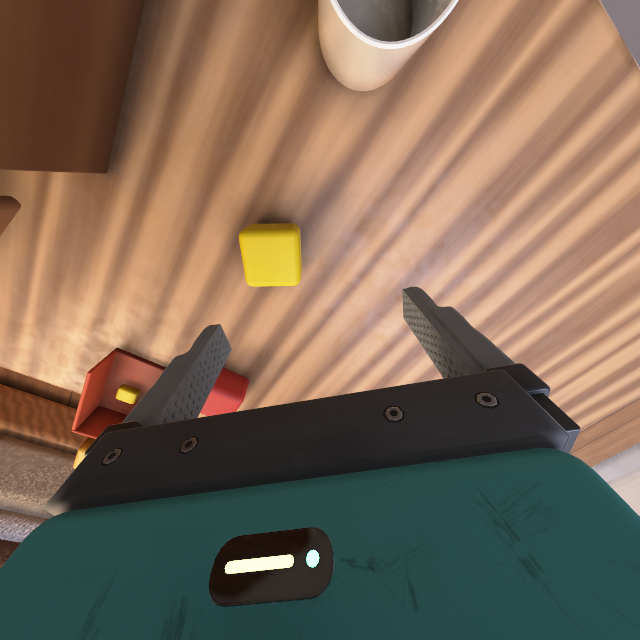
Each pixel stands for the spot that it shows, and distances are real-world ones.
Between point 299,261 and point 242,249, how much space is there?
0.06 meters

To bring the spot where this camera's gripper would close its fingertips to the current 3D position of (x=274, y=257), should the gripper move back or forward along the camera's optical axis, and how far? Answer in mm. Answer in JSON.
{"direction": "forward", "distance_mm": 97}

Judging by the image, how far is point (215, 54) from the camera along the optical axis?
213mm

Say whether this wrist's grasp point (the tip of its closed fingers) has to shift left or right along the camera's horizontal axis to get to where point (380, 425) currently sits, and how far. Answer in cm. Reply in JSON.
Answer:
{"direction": "right", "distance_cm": 1.8}

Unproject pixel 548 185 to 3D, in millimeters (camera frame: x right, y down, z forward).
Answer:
(249, -147, 269)

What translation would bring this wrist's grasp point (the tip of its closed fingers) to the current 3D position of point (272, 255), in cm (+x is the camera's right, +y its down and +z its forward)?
(-4.3, -6.5, 9.6)

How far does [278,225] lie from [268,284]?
0.06 meters

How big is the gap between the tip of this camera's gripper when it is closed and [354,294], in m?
0.18

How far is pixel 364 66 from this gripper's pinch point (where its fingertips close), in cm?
18.3

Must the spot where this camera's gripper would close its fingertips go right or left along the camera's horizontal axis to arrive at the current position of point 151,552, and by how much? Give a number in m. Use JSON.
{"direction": "left", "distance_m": 0.024}

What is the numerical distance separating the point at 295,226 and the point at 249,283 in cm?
7.8

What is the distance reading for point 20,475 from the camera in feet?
3.57

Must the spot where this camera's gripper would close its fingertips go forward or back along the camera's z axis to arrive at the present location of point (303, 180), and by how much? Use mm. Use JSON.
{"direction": "forward", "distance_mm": 108}

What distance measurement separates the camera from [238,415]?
2.60 inches

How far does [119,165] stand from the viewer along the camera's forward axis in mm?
250

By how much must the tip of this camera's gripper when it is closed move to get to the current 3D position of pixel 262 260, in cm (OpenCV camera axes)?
(-5.4, -6.1, 9.8)

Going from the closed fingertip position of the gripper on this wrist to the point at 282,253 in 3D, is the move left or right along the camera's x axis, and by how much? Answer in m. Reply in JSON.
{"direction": "left", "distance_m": 0.033}

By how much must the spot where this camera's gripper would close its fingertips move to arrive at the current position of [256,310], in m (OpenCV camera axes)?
(-0.081, -0.013, 0.181)

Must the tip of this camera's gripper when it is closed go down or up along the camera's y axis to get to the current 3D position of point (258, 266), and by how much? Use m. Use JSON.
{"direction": "up", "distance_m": 0.055}

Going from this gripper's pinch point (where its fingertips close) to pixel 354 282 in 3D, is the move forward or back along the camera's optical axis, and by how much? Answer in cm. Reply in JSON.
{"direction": "forward", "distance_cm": 16.5}
